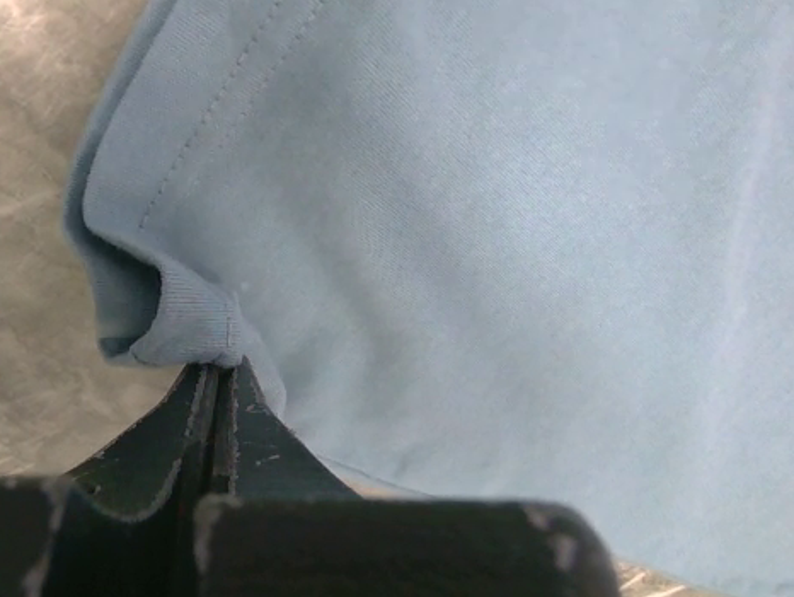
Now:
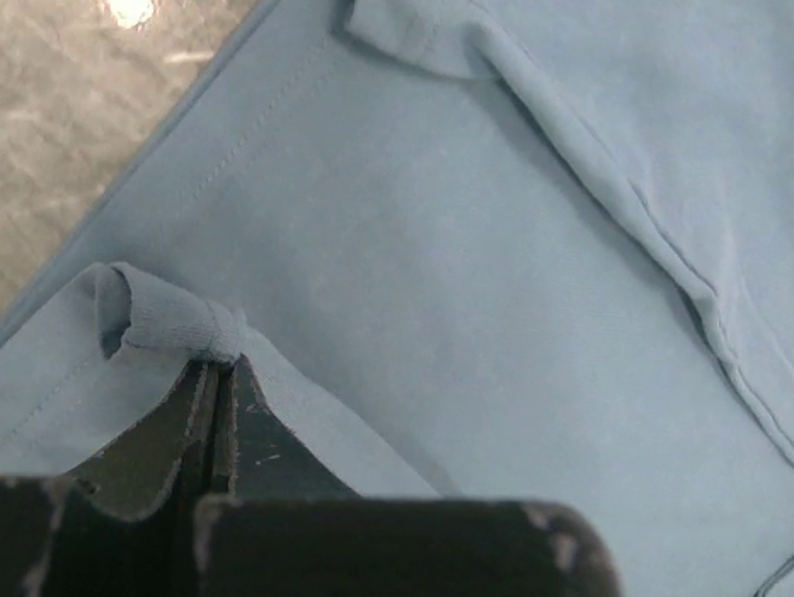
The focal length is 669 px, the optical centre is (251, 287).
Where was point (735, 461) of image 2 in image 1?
out of view
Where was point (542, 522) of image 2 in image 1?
on the gripper
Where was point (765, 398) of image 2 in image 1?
out of view
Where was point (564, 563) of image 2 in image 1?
on the gripper
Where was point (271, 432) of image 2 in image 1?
on the gripper
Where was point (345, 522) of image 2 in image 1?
on the gripper
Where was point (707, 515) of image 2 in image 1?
out of view
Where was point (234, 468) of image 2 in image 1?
on the gripper
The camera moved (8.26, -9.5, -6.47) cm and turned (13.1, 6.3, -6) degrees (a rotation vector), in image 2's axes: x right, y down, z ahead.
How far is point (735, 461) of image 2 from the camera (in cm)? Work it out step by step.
In image 1: out of view, so can't triangulate
Depth by eye ≈ 29.9 cm
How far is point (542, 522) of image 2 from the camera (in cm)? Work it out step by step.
In image 1: it moves with the camera, so can't triangulate
Depth by eye ≈ 3.3 cm
